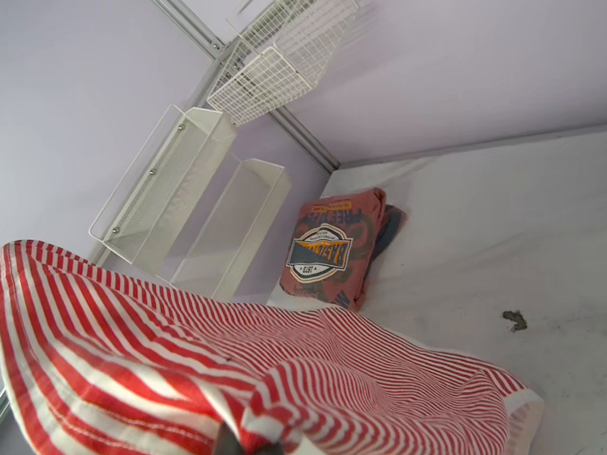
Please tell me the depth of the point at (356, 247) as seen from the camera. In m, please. 0.707
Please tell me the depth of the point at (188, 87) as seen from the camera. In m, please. 0.801
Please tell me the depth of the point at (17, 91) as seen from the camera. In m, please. 0.605
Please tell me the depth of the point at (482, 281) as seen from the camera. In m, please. 0.561
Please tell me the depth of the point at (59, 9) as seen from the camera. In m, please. 0.643
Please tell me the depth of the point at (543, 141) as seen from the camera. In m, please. 0.616
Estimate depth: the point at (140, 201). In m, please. 0.728
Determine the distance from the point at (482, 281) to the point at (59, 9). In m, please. 0.865
